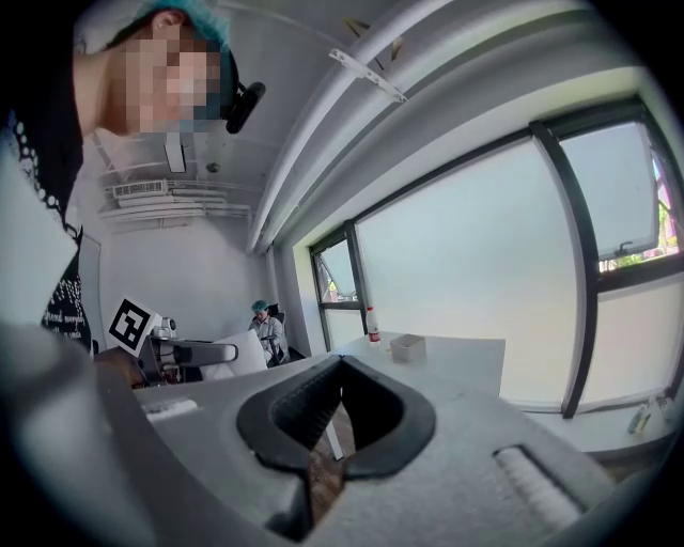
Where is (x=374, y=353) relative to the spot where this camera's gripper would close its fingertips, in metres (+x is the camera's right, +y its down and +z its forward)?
(0.158, 0.344, 0.651)

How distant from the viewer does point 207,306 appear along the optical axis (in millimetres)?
2192

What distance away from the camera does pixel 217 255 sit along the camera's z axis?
94.33 inches

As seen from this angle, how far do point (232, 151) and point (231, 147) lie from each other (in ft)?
0.202

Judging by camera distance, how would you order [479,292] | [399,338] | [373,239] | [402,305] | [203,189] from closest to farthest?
[399,338] → [479,292] → [402,305] → [373,239] → [203,189]

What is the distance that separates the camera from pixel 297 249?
2226 mm

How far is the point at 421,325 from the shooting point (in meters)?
1.207

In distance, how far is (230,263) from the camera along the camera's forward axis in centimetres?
251.6

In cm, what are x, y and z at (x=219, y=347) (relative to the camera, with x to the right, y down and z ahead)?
(-17.2, 10.2, 18.0)

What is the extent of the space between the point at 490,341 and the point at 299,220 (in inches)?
82.06

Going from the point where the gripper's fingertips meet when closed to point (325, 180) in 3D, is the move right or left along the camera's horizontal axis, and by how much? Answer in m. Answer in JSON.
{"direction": "left", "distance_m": 0.154}

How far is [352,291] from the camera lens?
80.75 inches

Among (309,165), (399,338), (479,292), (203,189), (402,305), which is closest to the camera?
(399,338)

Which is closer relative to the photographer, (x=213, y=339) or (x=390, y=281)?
(x=390, y=281)

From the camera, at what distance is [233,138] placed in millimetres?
1519

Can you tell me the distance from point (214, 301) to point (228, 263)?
0.706 m

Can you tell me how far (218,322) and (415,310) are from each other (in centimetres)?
290.3

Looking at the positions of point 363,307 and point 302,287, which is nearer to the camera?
point 363,307

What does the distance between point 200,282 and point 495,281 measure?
360.1cm

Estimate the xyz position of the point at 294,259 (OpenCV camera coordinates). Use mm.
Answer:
(-692, -208, 2178)

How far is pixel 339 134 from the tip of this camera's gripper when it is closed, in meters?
1.086

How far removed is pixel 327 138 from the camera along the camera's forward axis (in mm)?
811

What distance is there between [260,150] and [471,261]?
284.8 cm

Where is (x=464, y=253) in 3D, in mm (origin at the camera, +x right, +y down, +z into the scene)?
(790, -134, 921)

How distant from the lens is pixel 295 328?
2448 millimetres

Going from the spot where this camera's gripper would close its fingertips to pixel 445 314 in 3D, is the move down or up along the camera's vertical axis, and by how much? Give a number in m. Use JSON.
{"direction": "down", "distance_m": 0.243}

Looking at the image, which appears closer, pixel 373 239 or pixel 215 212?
pixel 373 239
